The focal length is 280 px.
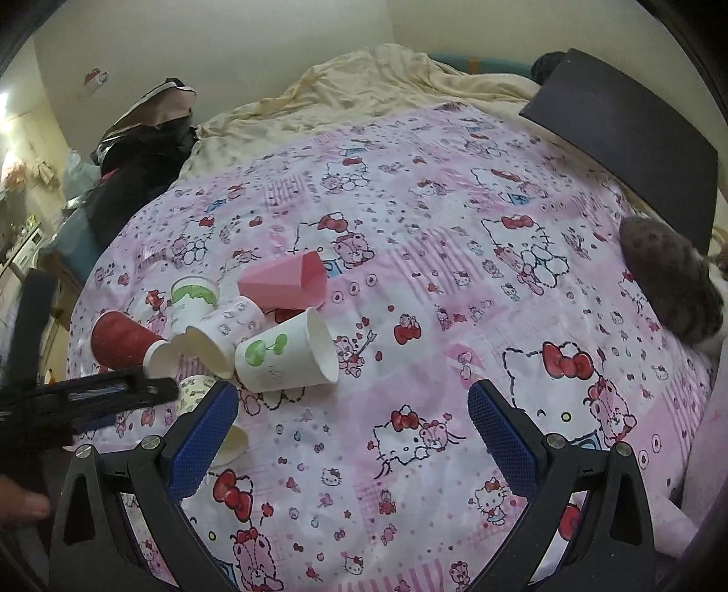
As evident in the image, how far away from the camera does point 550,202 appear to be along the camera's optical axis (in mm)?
334

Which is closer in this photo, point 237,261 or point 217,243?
point 237,261

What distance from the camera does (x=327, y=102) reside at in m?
1.012

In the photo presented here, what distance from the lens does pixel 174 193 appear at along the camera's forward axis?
2.088 feet

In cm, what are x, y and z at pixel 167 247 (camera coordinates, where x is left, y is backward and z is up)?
(37.9, -47.6, 11.3)

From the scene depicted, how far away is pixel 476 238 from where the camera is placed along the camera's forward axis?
318 millimetres

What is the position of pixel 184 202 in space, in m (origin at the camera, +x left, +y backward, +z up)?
(0.453, -0.627, 0.271)

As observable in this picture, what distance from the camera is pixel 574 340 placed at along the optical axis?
0.662ft

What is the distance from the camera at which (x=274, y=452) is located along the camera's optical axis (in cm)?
22.0

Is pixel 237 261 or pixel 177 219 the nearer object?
pixel 237 261

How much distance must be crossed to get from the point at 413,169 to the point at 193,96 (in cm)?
106.7

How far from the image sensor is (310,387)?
0.259 metres

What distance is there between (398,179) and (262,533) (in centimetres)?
51.8

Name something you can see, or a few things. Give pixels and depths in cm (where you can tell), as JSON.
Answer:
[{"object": "cat", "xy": [669, 287]}, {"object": "dark board", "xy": [628, 132]}, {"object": "green-globe cup", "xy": [287, 353], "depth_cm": 22.1}, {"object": "cream blanket", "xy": [373, 82], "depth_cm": 102.3}]

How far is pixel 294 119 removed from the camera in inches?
37.26

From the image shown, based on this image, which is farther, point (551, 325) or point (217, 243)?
point (217, 243)

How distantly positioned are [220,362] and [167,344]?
3.67 inches
